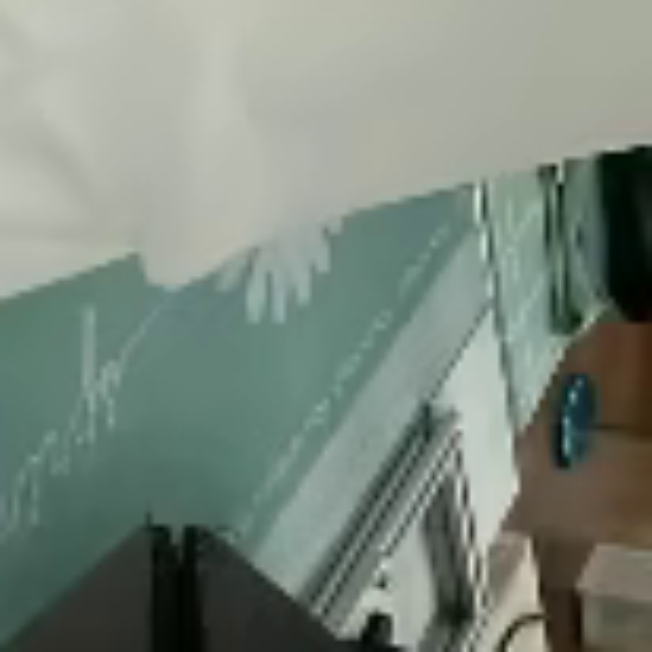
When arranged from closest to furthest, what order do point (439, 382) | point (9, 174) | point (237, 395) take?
1. point (9, 174)
2. point (237, 395)
3. point (439, 382)

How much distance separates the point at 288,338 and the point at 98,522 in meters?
0.138

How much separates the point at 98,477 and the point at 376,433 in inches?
8.78

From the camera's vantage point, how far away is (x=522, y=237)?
2.740 feet

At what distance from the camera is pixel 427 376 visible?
2.397 feet

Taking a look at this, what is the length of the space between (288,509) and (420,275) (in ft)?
0.499

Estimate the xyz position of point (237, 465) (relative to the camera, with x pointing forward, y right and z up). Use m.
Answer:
(0.569, -0.033, -0.052)

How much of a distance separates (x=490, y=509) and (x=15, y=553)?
430 millimetres

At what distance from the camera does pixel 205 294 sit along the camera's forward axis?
0.535 meters

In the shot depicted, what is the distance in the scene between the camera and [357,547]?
2.191 feet

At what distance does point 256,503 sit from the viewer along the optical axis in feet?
1.921

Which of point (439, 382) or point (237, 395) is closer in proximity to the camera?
point (237, 395)

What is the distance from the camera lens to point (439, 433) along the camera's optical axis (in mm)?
734

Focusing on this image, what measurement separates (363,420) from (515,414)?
8.11 inches

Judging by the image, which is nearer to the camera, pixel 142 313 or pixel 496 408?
pixel 142 313

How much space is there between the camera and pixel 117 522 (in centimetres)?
49.7

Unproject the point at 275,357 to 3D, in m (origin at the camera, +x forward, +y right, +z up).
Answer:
(0.589, -0.020, -0.012)

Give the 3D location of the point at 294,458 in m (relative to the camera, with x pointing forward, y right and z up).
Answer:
(0.612, -0.013, -0.053)

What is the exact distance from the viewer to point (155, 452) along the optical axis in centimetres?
51.4

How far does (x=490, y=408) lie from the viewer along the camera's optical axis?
0.820 metres

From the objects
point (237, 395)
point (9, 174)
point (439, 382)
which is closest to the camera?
point (9, 174)

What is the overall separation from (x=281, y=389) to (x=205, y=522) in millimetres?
70
